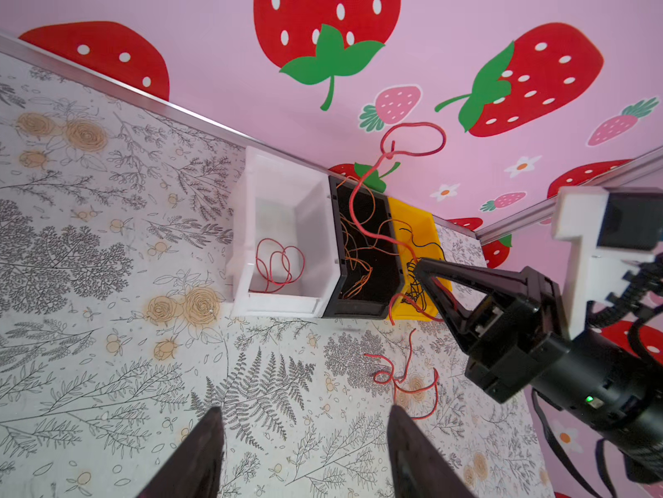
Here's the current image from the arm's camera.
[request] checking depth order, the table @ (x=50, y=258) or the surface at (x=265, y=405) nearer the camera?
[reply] table @ (x=50, y=258)
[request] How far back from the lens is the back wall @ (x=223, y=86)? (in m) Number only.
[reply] 0.389
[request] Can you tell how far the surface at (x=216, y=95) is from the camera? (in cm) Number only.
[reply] 39.6
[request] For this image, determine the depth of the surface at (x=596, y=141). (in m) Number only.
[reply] 0.586
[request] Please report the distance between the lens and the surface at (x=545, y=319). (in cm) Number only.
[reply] 20.8
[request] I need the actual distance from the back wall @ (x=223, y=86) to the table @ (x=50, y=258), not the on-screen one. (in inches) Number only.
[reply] 11.4
